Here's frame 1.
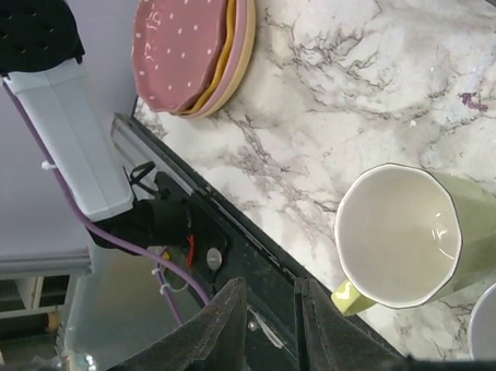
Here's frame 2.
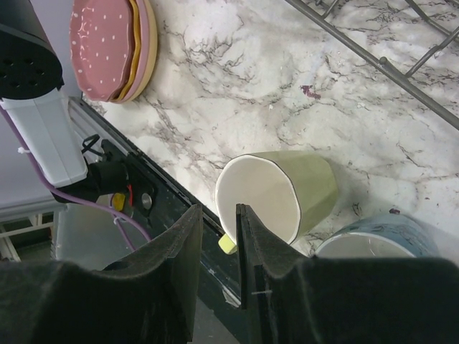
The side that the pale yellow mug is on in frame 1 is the right.
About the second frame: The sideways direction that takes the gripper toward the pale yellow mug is right.
